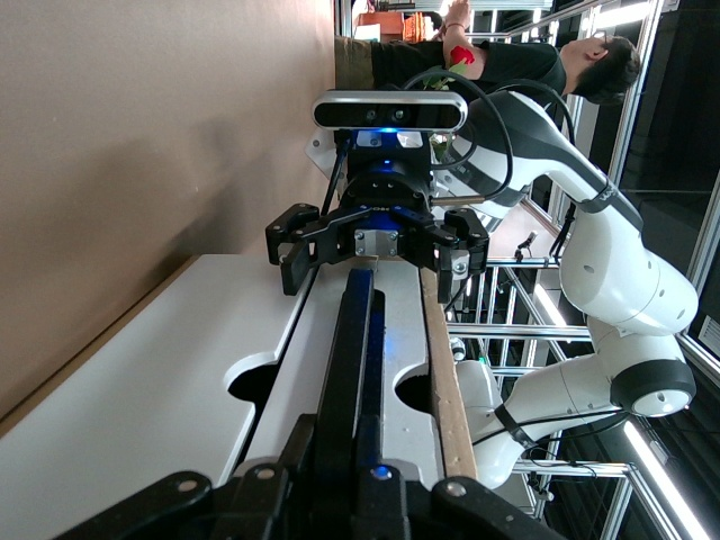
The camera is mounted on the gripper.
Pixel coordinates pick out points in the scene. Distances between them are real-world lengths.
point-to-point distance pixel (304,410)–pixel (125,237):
18.0cm
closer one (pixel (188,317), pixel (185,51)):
pixel (188,317)
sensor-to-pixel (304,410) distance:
19.8cm
